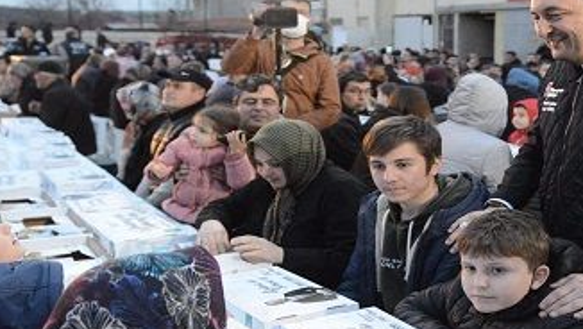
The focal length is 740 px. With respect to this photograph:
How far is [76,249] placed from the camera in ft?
10.5

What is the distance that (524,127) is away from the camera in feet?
19.8

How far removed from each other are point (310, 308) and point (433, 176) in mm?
841

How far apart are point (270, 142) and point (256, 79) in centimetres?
176

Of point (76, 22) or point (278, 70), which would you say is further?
point (76, 22)

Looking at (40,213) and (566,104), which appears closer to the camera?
(566,104)

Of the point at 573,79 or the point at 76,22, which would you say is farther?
the point at 76,22

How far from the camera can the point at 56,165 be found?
5290 mm

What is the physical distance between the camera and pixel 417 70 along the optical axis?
1213 centimetres

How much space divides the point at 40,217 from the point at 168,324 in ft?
8.49

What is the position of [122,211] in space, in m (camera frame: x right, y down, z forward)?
(-0.77, 0.21, 3.59)

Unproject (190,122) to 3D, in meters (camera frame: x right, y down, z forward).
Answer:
(-0.65, -0.28, 5.02)

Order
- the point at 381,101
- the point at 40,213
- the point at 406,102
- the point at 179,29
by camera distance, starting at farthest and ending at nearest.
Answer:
the point at 179,29, the point at 381,101, the point at 406,102, the point at 40,213

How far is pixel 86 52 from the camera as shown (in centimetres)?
1593

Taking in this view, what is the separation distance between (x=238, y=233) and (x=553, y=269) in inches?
67.4

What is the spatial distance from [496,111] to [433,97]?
15.6 ft

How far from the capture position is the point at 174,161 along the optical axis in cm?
447

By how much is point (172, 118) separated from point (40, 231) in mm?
1985

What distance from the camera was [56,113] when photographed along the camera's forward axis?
8.20 m

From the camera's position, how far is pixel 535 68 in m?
11.2

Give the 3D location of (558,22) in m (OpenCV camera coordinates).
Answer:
(0.84, -0.45, 2.26)

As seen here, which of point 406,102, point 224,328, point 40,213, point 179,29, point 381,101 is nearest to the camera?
point 224,328

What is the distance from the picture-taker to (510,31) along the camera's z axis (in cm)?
1818
